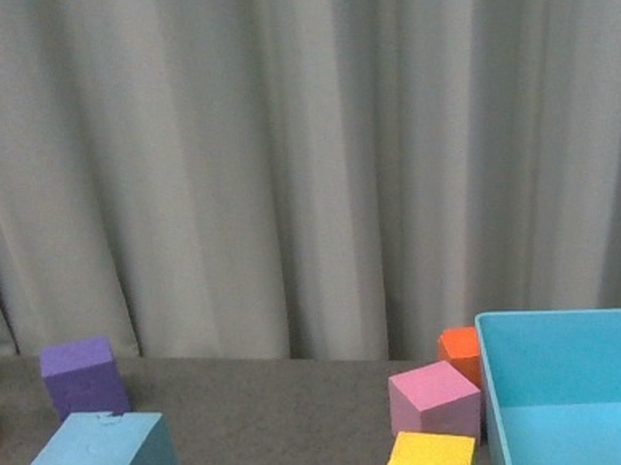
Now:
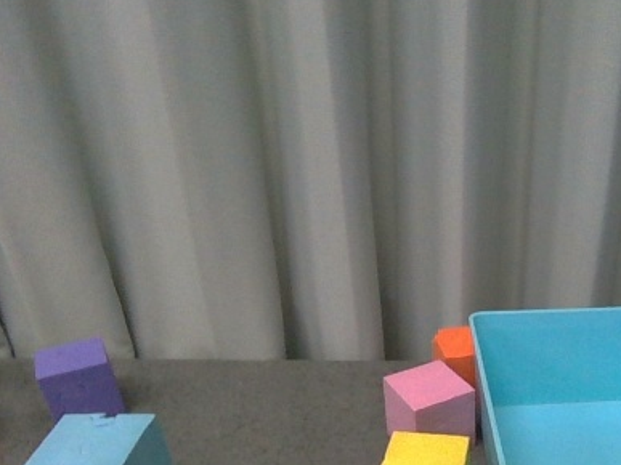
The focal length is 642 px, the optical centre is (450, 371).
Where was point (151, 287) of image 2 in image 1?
[156, 286]
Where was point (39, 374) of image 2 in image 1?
[44, 372]
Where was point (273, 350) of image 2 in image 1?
[278, 349]
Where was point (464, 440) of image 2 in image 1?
[470, 440]
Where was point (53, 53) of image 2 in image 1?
[61, 51]
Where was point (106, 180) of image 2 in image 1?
[112, 178]
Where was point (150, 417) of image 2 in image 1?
[156, 416]
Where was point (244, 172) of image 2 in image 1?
[250, 171]
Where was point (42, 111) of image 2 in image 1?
[49, 109]
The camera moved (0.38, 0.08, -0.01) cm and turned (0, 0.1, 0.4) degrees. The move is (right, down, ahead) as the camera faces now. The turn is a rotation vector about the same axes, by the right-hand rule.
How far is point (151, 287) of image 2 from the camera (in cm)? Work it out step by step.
In image 1: (156, 286)
Lens distortion: small
Without the rotation = (156, 286) rotated by (0, -0.1, -0.4) degrees = (154, 288)
Shift in x = 154 - 151 = 3 px, too small to triangulate
Depth by eye ~ 69.8 cm
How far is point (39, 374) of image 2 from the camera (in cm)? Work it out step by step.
In image 1: (44, 372)
Lens distortion: small
Without the rotation = (44, 372) rotated by (0, -0.1, -0.4) degrees = (42, 375)
Shift in x = 42 - 39 = 3 px, too small to triangulate
Depth by eye ~ 56.8 cm
